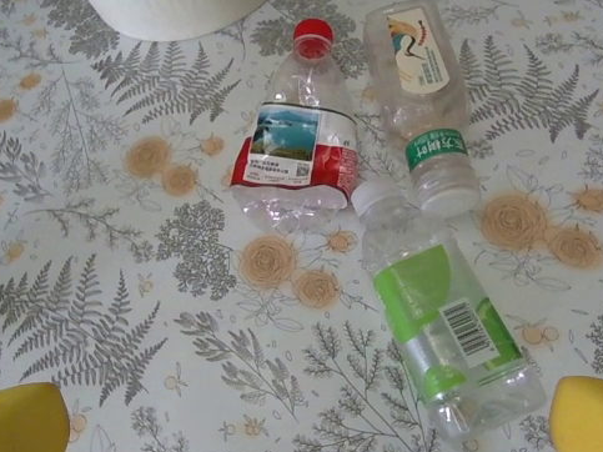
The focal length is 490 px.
(1) If an object sitting exactly at the photo's centre swapped places with the white printed label at <420, 63>, which way would that object move, right or left?
Solution: right
(2) From the camera's view, the red cap at <315, 26> is not on which side of the green label at <440, 141>: left or right?
Solution: right
(3) If a robot correctly reported which side of the white printed label at <420, 63> the red cap at <315, 26> is on, what did it report, left or right?
Solution: left
